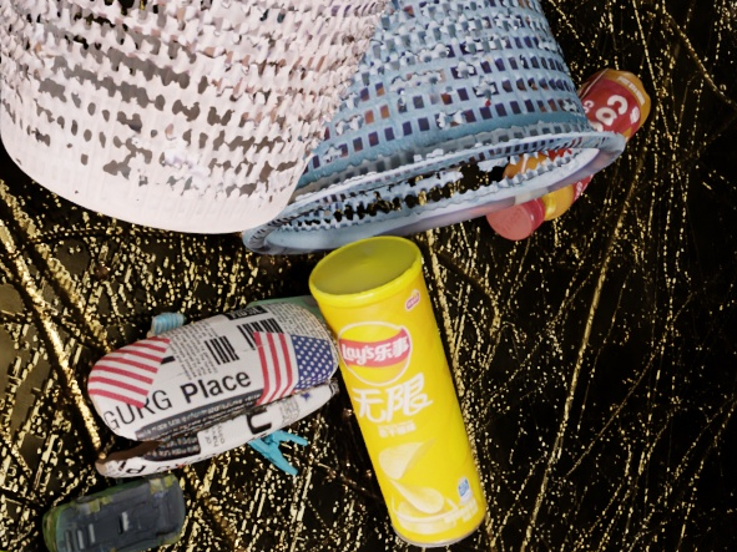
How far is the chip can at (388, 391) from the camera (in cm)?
76.1
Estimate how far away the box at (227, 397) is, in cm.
68.2
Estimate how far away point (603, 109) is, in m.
0.863
